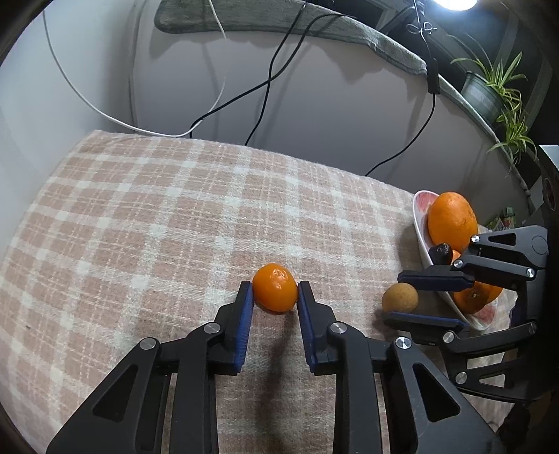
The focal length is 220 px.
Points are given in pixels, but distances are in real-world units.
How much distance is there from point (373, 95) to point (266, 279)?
0.35 meters

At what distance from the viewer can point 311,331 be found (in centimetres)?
7.8

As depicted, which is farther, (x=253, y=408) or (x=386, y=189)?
(x=386, y=189)

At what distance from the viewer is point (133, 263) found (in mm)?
114

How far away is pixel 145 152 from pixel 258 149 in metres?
0.12

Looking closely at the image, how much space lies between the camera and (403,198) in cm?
24.6

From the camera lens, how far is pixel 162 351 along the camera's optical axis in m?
0.07

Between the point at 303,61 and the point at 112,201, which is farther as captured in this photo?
the point at 303,61

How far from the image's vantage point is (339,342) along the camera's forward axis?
2.79 inches

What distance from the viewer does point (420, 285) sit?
12.6 cm

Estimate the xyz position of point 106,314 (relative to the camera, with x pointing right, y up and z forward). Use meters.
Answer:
(-0.099, -0.048, 0.090)

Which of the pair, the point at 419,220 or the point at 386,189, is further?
the point at 386,189

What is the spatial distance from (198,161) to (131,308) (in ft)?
0.45

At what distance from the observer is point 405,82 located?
0.819 feet

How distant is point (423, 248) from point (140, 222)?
0.22 meters

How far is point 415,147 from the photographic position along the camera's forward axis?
35.6 centimetres

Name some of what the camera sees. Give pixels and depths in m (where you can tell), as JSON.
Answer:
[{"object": "small orange mandarin", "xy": [275, 292], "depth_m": 0.112}, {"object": "potted plant", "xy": [496, 94]}, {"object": "small dark fruit", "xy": [442, 251], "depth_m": 0.144}, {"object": "pink-and-white checked cloth", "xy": [175, 227], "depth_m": 0.137}]

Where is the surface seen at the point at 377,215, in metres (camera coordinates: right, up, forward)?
(0.107, 0.017, 0.206)
